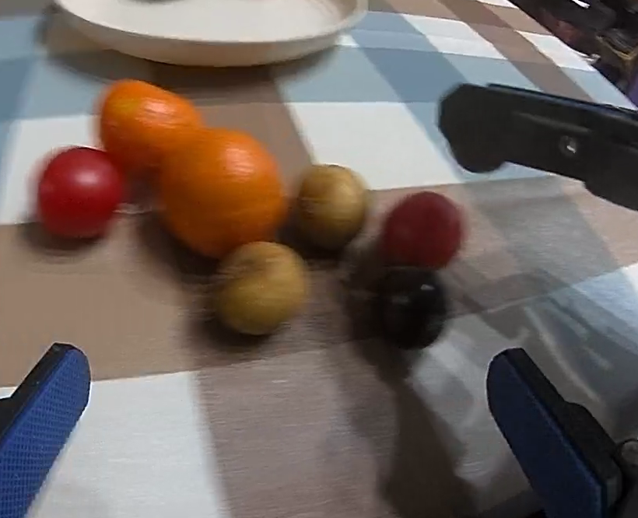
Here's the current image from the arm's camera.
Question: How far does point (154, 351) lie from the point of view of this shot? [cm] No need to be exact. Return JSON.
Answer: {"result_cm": 13}

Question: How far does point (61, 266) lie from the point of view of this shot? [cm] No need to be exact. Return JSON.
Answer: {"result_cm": 14}

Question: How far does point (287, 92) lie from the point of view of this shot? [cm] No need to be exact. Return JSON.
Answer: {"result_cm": 23}

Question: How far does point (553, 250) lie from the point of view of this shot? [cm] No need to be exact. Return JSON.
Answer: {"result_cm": 20}

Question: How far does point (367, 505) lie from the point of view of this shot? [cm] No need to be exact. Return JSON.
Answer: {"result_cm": 12}

